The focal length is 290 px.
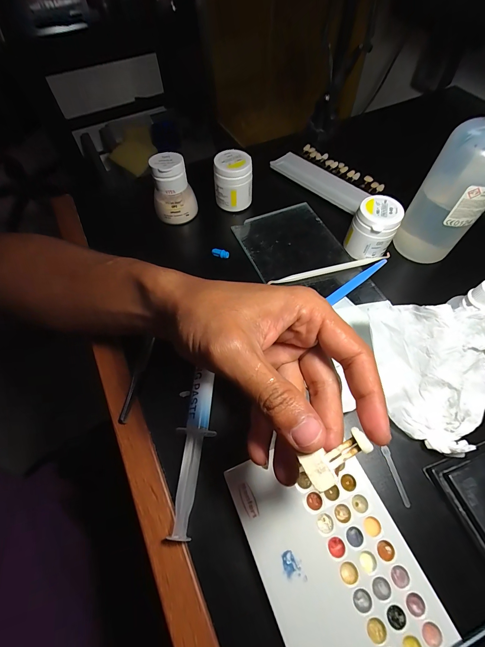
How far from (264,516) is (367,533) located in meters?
0.067

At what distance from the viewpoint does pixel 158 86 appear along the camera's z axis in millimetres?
784

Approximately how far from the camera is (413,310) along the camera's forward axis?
9.02 inches

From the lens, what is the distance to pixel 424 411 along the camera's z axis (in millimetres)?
231

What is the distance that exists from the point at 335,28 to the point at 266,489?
50.3 centimetres

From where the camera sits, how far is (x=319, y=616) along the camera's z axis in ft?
0.564

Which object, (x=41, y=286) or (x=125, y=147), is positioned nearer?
(x=41, y=286)

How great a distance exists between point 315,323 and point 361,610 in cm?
17.3

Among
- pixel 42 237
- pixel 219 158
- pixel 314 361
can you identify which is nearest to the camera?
pixel 314 361

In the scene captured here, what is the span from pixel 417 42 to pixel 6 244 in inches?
28.08

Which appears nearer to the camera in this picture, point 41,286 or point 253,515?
point 253,515

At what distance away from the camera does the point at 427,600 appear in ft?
0.572

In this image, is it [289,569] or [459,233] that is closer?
[289,569]

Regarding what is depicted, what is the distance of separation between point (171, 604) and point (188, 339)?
166 millimetres

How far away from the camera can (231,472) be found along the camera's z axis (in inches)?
8.25

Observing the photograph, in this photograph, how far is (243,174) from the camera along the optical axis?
0.319 m

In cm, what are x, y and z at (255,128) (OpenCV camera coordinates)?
(3.0, -45.4, 68.2)

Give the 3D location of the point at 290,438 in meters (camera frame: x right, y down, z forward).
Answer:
(0.022, 0.052, 0.133)

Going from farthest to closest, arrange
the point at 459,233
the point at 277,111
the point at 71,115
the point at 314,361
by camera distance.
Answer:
the point at 71,115
the point at 277,111
the point at 459,233
the point at 314,361

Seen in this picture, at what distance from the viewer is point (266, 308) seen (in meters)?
0.166

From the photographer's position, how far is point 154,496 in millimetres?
208

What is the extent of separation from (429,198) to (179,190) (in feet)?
0.816

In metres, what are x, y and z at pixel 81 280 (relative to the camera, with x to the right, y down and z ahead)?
(-0.120, -0.032, 0.218)
